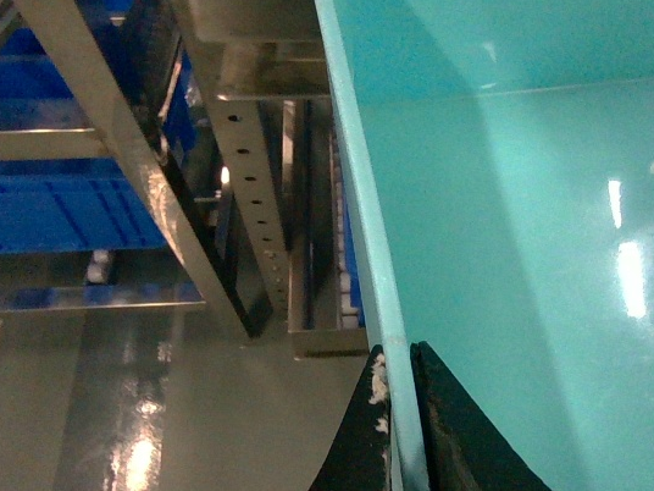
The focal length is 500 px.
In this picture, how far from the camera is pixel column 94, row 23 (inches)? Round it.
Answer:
13
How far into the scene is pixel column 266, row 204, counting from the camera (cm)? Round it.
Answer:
64
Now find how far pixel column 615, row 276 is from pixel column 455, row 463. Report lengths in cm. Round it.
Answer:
15
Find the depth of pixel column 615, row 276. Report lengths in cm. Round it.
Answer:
18
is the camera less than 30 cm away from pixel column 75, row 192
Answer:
no
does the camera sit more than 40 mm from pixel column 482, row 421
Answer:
yes
